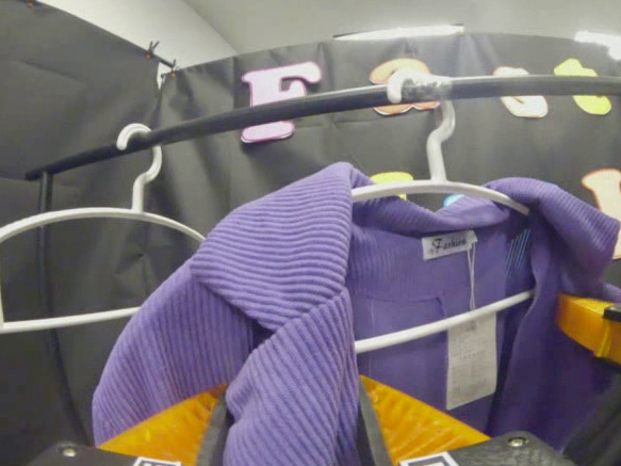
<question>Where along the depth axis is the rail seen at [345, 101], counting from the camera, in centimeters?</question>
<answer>Approximately 24.1 cm.</answer>
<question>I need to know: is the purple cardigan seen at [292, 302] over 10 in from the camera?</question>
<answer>No</answer>
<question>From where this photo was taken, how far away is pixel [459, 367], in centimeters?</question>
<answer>Roughly 19.6 cm.</answer>
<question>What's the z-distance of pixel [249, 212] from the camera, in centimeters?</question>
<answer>It's roughly 14.0 cm from the lens.</answer>
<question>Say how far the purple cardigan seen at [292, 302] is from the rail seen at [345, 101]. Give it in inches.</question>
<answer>About 7.6 in, straight-line.</answer>
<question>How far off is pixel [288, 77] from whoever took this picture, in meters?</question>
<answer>Maybe 1.077 m.</answer>
